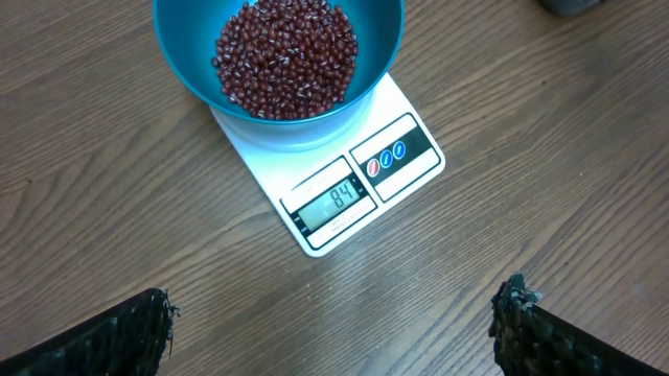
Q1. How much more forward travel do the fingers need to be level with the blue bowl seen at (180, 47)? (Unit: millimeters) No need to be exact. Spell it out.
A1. one hundred eighty-three millimetres

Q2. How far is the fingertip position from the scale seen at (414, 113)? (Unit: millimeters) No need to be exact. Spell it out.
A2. two hundred forty-six millimetres

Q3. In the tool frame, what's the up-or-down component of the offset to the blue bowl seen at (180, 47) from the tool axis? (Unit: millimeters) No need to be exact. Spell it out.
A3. up fifty-seven millimetres

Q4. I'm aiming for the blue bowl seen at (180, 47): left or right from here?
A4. left

